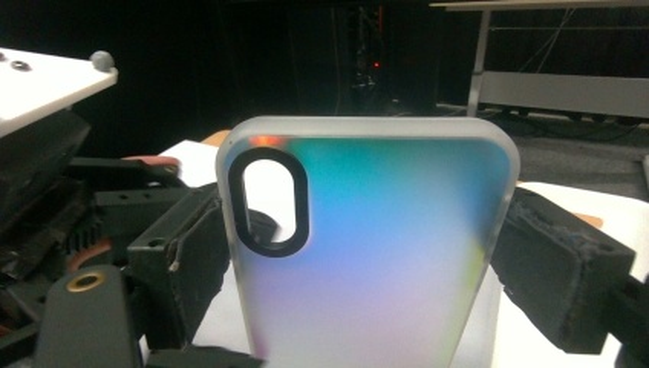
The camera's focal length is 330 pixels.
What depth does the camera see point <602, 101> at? roughly 1.38 meters
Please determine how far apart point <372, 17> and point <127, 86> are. roughly 1.39 meters
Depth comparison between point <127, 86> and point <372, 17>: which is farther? point <372, 17>
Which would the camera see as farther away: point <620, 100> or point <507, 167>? point <620, 100>
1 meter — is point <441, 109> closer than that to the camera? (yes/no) no
